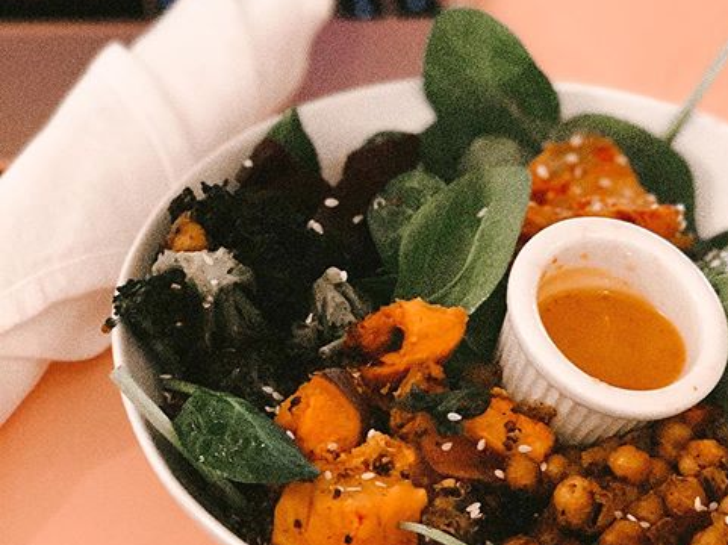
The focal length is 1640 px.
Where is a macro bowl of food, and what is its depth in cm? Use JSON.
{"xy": [472, 470], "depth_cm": 42.1}
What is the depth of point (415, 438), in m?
0.42
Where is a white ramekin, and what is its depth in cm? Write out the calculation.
Pixel: (640, 277)
Edge pixels: (501, 365), (713, 289)
Apparent span = √((713 − 501)² + (365 − 289)²) = 225 px
Actual span ≈ 6.1 cm
Depth = focal length × actual span ÷ apparent span = 1640 × 6.1 ÷ 225 = 44.5 cm
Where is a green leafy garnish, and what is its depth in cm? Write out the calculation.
Pixel: (482, 88)
Edge pixels: (459, 8), (495, 135)
Apparent span = √((495 − 459)² + (135 − 8)²) = 132 px
Actual span ≈ 4.1 cm
Depth = focal length × actual span ÷ apparent span = 1640 × 4.1 ÷ 132 = 50.9 cm
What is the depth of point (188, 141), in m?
0.50
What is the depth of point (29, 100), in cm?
53.9
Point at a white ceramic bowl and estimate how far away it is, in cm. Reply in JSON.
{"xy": [724, 202], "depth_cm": 51.6}
